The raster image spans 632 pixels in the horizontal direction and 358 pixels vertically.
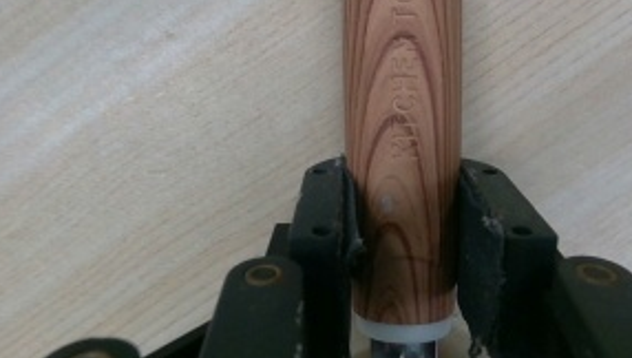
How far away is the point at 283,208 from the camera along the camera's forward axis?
156 mm

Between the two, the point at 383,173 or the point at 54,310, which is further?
the point at 54,310

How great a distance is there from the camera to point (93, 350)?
64 millimetres

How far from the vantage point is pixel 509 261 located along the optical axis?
0.075 metres

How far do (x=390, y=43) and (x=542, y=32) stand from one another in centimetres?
7.2

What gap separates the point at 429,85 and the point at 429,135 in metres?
0.010

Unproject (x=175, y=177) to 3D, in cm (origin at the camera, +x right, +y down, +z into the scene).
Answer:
(-4.4, 0.0, 15.7)

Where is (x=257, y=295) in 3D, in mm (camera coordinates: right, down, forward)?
(-8, 16, 70)

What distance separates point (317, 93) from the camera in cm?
14.9

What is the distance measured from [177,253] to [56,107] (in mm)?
59

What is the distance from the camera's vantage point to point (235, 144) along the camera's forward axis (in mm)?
154

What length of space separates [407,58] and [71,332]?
0.475 ft

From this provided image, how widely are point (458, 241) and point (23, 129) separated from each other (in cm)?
13.8

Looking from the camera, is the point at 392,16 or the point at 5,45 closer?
the point at 392,16

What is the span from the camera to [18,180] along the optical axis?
0.162 meters

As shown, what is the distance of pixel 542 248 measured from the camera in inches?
2.90

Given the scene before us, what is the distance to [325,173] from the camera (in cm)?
10.8

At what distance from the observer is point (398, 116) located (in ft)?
0.313

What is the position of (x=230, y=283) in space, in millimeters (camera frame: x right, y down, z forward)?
(-12, 15, 72)

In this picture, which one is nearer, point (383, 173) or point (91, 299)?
point (383, 173)

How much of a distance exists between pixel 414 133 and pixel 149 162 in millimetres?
95
